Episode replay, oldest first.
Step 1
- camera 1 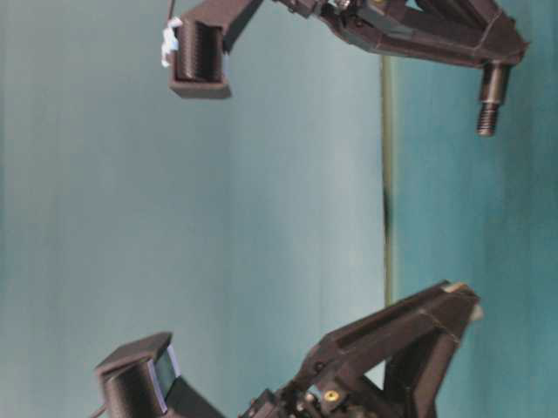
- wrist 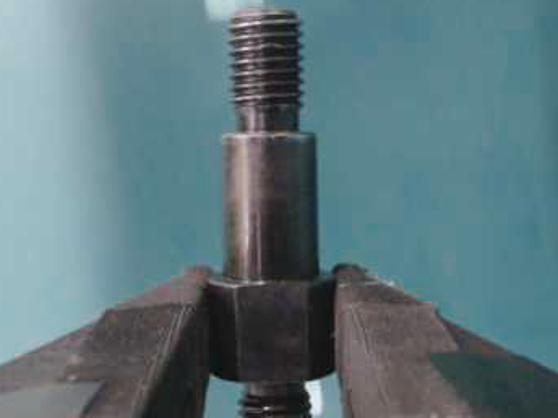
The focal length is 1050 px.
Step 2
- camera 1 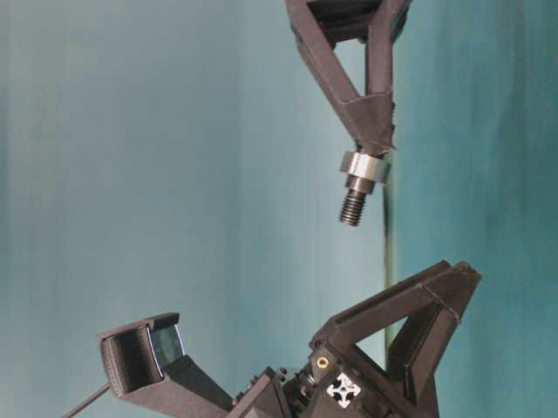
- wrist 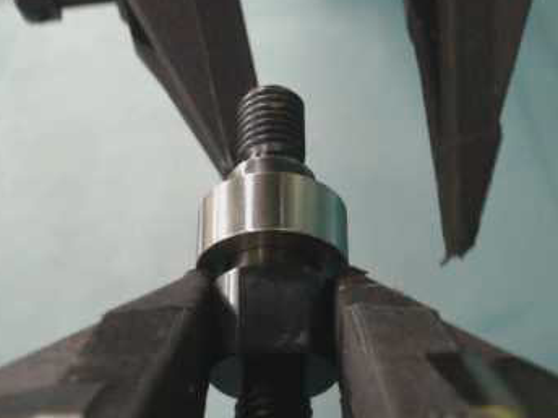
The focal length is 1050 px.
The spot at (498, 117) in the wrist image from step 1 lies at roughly 214 mm from the camera.
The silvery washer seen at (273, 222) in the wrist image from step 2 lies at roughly 157 mm from the camera.
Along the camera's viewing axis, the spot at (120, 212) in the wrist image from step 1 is 217 mm out.
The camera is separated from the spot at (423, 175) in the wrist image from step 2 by 398 mm.
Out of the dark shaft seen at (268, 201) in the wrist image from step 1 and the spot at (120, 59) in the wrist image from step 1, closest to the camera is the dark shaft seen at (268, 201) in the wrist image from step 1.
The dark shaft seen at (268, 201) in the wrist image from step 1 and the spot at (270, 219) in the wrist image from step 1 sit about 3 mm from each other.
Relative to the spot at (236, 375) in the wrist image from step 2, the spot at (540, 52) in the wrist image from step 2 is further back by 291 mm.
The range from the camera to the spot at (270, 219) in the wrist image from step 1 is 156 mm.
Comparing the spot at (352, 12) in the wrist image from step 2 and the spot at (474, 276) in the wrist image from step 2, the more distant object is the spot at (352, 12) in the wrist image from step 2.
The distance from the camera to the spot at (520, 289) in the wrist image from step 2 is 338 mm.
